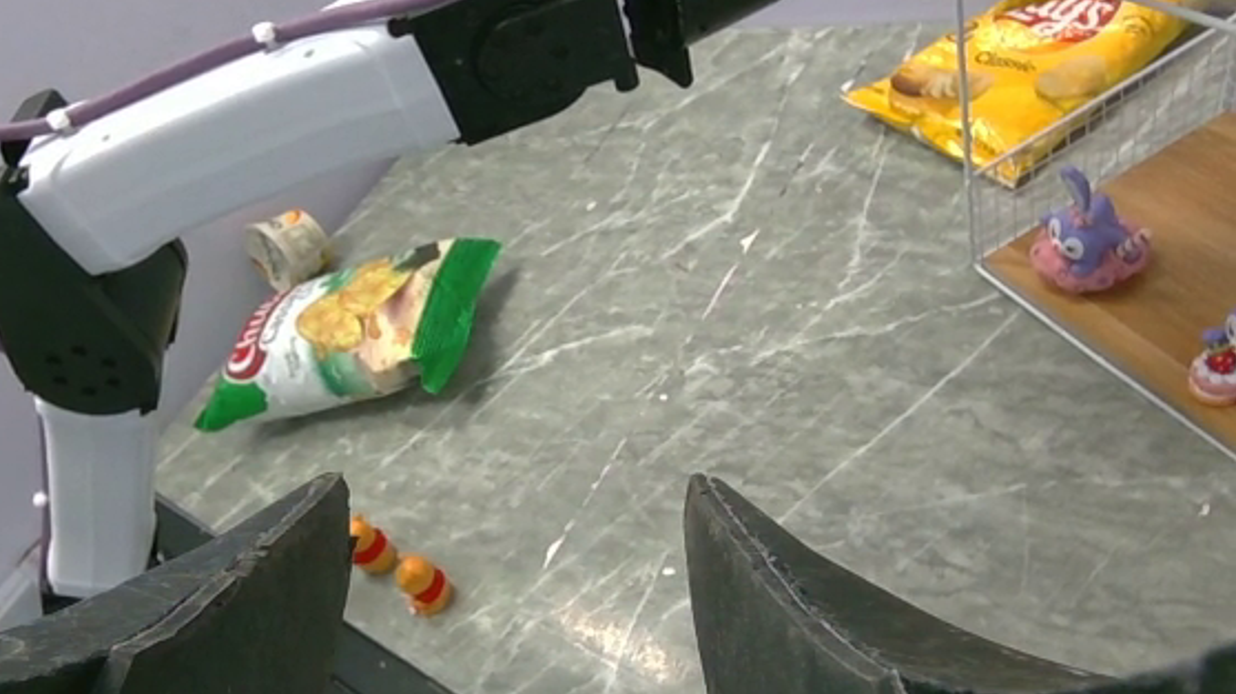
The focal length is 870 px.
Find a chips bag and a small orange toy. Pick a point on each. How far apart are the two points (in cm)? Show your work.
Chips bag: at (384, 324), depth ≈ 70.7 cm
Small orange toy: at (424, 582), depth ≈ 59.5 cm
Difference in the image plane ≈ 19.0 cm
Depth difference = 70.7 − 59.5 = 11.2 cm
Distance = √(difference in the image plane² + depth difference²) = √(19.0² + 11.2²) = 22.1 cm
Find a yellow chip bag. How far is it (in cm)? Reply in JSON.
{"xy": [1057, 43], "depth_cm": 65.8}
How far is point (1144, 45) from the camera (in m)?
0.632
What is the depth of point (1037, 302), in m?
0.552
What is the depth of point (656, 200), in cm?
79.4
